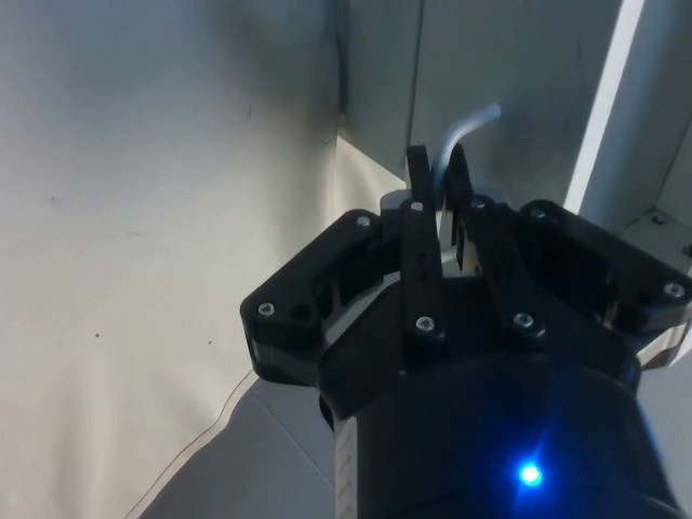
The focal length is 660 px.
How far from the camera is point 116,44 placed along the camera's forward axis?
435mm

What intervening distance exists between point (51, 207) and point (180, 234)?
0.367ft

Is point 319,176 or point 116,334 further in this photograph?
point 319,176

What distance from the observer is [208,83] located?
49.4cm

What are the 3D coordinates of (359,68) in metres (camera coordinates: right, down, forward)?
(0.009, -0.168, 0.546)

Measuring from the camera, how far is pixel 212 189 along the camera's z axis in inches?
21.75

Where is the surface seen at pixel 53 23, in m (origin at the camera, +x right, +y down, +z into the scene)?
(-0.179, -0.151, 0.403)

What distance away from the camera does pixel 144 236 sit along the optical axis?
1.757 ft

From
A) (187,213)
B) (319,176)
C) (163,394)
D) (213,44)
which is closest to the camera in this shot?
(213,44)

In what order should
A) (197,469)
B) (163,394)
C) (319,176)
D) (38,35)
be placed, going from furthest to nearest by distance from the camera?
(197,469)
(163,394)
(319,176)
(38,35)

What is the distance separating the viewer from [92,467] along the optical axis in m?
0.650

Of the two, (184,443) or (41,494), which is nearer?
(41,494)

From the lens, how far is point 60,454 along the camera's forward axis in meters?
0.610

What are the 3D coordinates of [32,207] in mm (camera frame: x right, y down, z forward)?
(-219, -45, 461)

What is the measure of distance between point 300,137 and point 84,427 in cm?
33.2

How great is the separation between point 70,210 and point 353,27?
25.9 cm

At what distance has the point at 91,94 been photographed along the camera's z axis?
0.443m

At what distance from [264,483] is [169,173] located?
101.2 centimetres

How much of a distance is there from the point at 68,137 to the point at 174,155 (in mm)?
82

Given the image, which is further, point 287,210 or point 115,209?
point 287,210

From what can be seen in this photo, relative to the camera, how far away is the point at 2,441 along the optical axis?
559 mm

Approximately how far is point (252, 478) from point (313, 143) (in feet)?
3.267

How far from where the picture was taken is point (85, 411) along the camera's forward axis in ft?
1.979
